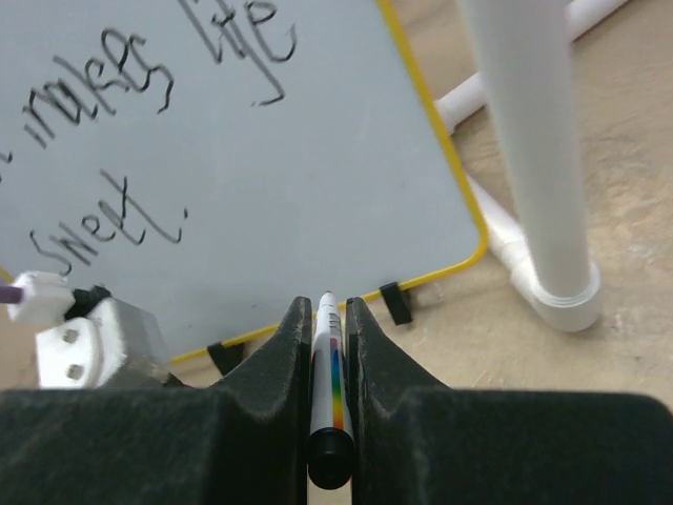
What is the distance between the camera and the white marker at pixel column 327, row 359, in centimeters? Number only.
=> 11.5
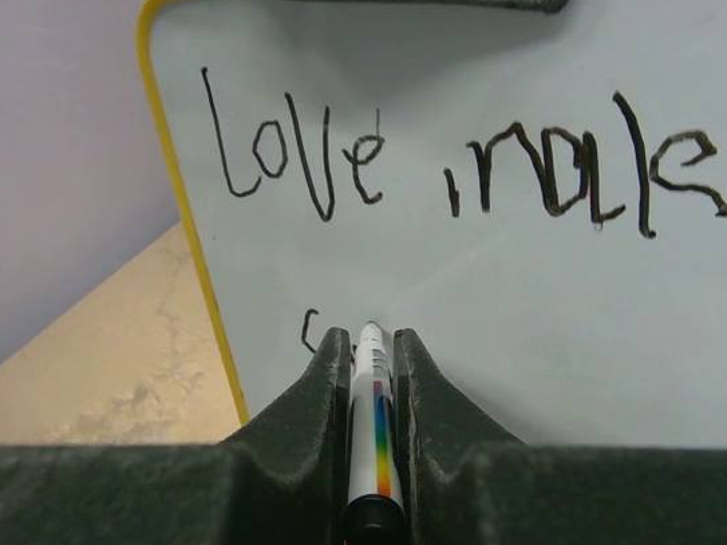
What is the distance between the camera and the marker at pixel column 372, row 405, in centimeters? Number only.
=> 11.6
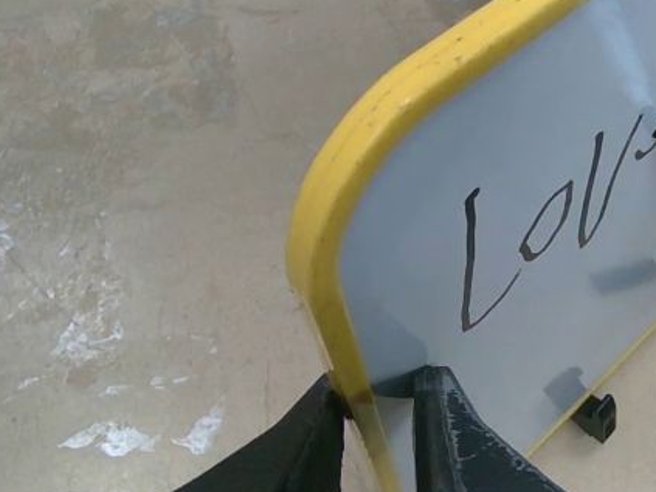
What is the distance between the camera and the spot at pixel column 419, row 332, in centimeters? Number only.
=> 12.7
